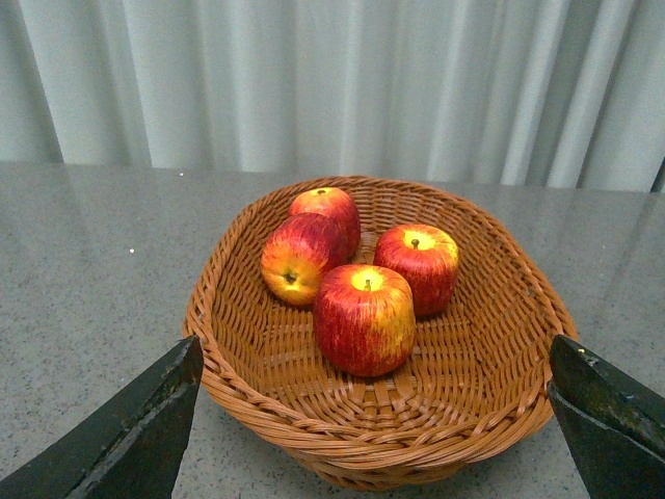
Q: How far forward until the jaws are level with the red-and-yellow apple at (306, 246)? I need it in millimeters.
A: 194 millimeters
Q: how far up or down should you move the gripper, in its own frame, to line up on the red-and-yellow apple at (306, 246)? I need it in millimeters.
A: 80 millimeters down
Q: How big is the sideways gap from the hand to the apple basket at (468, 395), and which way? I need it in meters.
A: 0.078 meters right
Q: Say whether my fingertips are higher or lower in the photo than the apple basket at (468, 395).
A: higher
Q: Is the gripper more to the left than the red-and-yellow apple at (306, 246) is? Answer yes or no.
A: no
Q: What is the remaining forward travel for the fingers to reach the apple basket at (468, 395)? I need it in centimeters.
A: 10.6 centimeters
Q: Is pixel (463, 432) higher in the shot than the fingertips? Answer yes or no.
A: no
